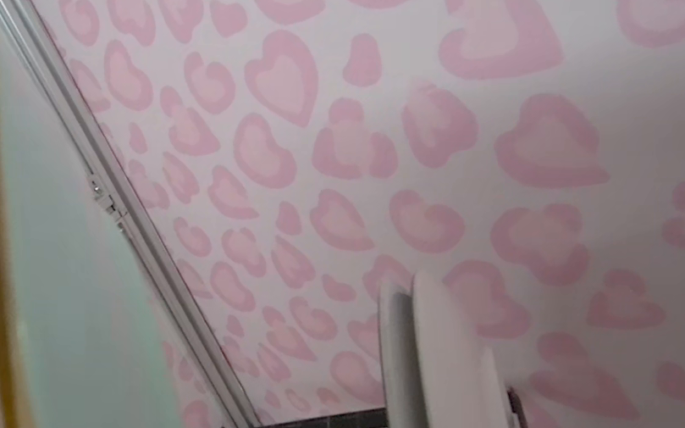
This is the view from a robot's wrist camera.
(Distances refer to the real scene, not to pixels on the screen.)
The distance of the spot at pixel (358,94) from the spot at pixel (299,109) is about 5.8 cm.
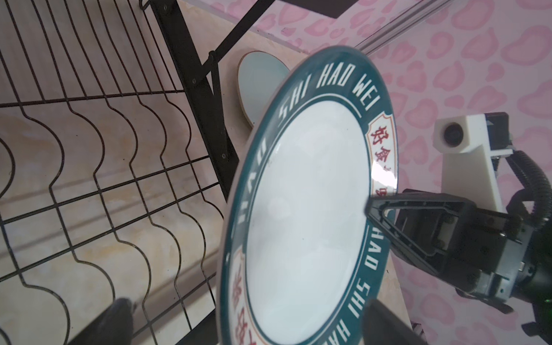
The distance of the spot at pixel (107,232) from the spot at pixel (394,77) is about 77.3 cm.
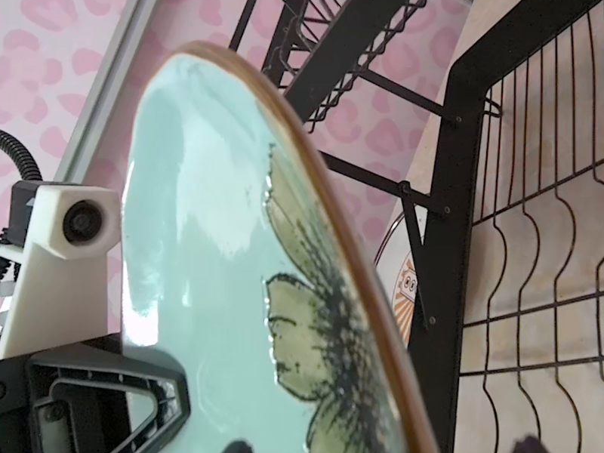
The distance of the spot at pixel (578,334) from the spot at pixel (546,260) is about 6.1 cm.
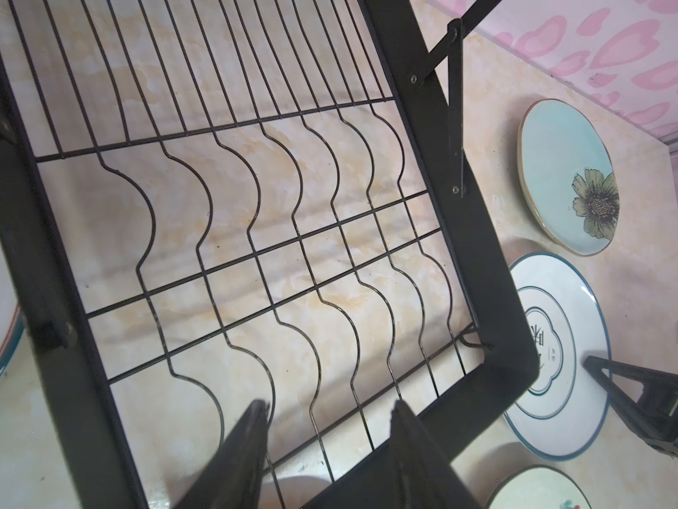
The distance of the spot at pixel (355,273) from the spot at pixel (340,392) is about 9.0 cm.
